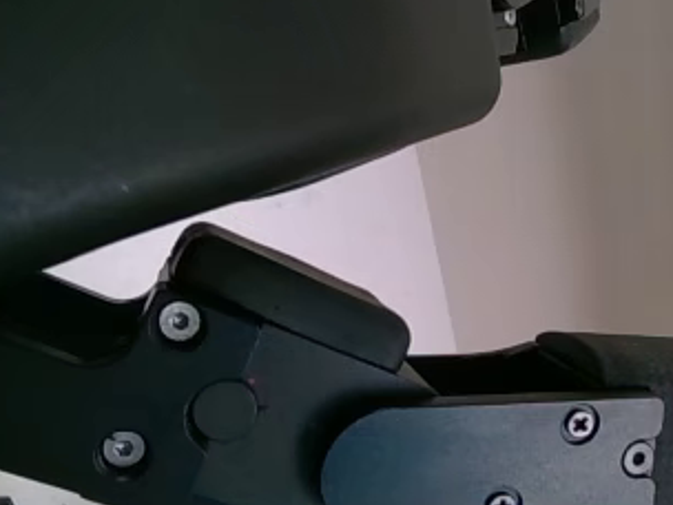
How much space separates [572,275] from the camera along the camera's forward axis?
63.9 centimetres

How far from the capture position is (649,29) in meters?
0.560

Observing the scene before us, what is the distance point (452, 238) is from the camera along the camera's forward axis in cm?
65.5

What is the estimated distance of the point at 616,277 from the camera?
2.063 feet

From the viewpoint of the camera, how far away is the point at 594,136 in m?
0.597

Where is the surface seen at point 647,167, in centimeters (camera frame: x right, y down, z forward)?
(21.8, -6.0, 59.3)

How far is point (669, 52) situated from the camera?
0.561 m

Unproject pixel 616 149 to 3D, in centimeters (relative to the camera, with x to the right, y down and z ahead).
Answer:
(19.6, -7.2, 59.6)

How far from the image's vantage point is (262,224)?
0.427 m

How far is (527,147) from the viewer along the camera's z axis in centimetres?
61.4

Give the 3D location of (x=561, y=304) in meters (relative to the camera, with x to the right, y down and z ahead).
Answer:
(0.172, 0.040, 0.650)

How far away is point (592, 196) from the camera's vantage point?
61.2 cm
